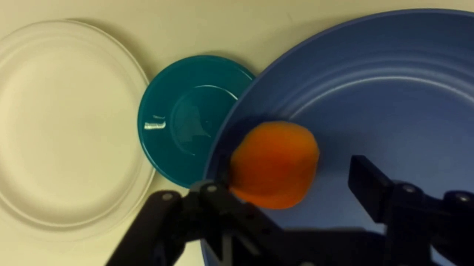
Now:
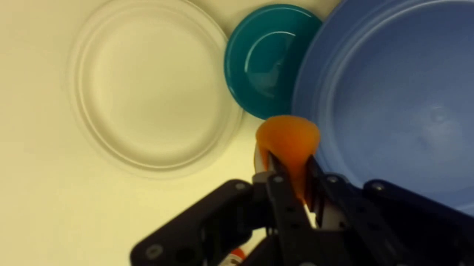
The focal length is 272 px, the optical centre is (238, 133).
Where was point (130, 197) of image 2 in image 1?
[13, 255]
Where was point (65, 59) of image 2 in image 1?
out of view
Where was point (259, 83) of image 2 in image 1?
[180, 141]
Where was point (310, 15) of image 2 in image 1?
[246, 72]
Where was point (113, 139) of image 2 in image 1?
[5, 180]
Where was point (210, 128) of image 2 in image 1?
[120, 185]
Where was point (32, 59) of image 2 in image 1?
out of view
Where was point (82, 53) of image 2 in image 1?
out of view
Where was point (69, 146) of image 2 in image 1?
out of view
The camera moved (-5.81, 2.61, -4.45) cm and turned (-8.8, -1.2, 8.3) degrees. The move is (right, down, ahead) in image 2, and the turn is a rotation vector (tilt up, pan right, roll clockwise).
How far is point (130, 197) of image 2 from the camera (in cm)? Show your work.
In image 1: (13, 255)
Lens distortion: small
Without the rotation = (13, 255) rotated by (8.8, 1.2, -8.3) degrees = (51, 234)
Shift in x = 51 − 130 = -79 px
Pixels from centre = 51 − 238 = -187 px
Depth = (focal length × move right − pixels from centre × move ahead) / shift = (272 × (-5.81) − (-187) × (-4.45)) / (-79) = (-1580.32 − 832.15) / (-79) = -2412.47 / (-79) = 30.5 cm
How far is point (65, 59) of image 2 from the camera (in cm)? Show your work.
In image 1: out of view, so can't triangulate
Depth by eye ≈ 28.4 cm
